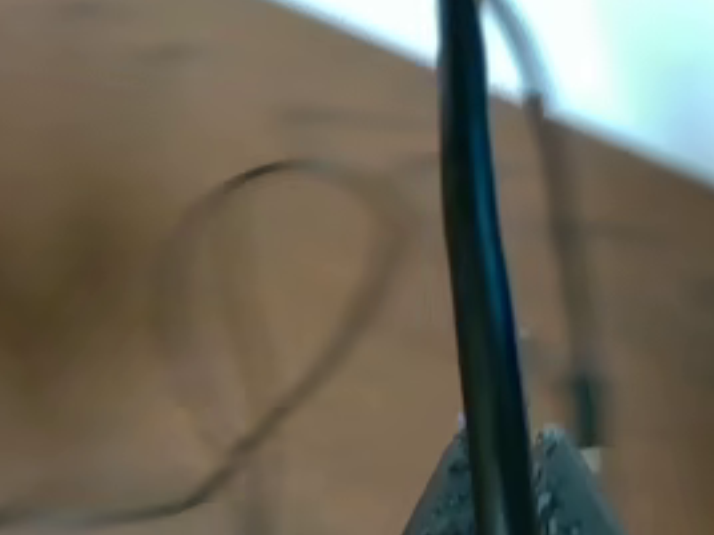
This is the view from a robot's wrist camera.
[request] Camera-to-spot at pixel 595,51 range? I need it in cm. A rough figure will do.
[reply] By my estimate, the spot at pixel 595,51 is 59 cm from the camera.
[request] Camera-to-spot at pixel 622,203 range? I need it in cm. A rough figure will do.
[reply] By my estimate, the spot at pixel 622,203 is 62 cm from the camera.
[request] Camera-to-spot at pixel 566,200 range? I need it in cm. A rough figure will do.
[reply] By my estimate, the spot at pixel 566,200 is 62 cm from the camera.
[request] Camera-to-spot at pixel 57,294 range? I need it in cm. A rough figure will do.
[reply] By my estimate, the spot at pixel 57,294 is 58 cm from the camera.
[request] Camera-to-spot at pixel 289,41 range? I need it in cm. A rough figure will do.
[reply] By my estimate, the spot at pixel 289,41 is 68 cm from the camera.
[request] Camera-to-spot at pixel 302,89 range? I need it in cm. A rough figure will do.
[reply] By my estimate, the spot at pixel 302,89 is 66 cm from the camera.
[request] What's the depth of the spot at pixel 307,507 in this frame? I need it in cm. A rough figure will do.
[reply] Looking through the camera, the spot at pixel 307,507 is about 53 cm away.
[request] Measure the straight-line distance from the spot at pixel 622,203 to the spot at pixel 566,200. I need it in cm. A rough figure will do.
[reply] Between the spot at pixel 622,203 and the spot at pixel 566,200, the distance is 4 cm.
